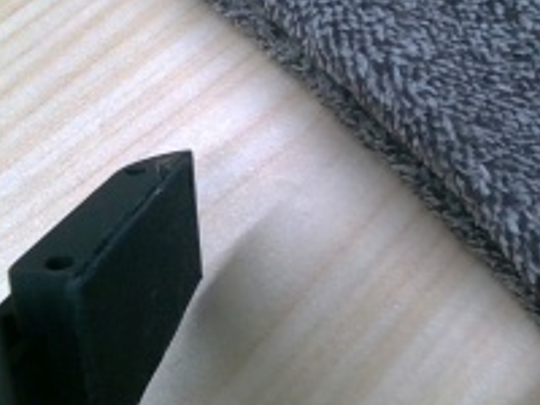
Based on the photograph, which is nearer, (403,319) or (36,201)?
(403,319)

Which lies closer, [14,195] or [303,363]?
[303,363]

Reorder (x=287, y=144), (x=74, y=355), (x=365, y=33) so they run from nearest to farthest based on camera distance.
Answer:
(x=74, y=355) < (x=365, y=33) < (x=287, y=144)

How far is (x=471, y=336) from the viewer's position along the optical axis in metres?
0.100

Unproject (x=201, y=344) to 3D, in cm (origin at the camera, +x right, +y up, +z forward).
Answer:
(-1.2, -2.5, 10.9)

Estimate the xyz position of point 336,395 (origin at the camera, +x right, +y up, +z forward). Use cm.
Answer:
(1.2, -3.3, 10.1)

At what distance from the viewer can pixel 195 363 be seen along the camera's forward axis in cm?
10.8

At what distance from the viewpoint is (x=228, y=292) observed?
0.111 m

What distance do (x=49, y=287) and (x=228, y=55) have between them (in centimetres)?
7.5

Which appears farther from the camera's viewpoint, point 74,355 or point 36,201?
point 36,201

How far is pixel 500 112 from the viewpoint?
0.084m

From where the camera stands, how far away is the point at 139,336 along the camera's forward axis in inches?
3.15

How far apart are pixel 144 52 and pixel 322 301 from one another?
0.068 m

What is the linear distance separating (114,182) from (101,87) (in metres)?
0.051

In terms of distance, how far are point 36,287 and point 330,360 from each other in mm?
53

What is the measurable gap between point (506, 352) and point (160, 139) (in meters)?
0.079

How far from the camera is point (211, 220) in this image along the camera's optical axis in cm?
11.7

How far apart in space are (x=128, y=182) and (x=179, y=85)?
4.7cm

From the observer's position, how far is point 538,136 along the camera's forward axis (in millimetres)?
83

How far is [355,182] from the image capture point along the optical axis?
11.4 cm

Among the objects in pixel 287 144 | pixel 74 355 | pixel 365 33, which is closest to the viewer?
pixel 74 355

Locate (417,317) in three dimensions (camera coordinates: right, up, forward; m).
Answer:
(0.026, -0.020, 0.103)

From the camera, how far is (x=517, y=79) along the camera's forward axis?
86 mm
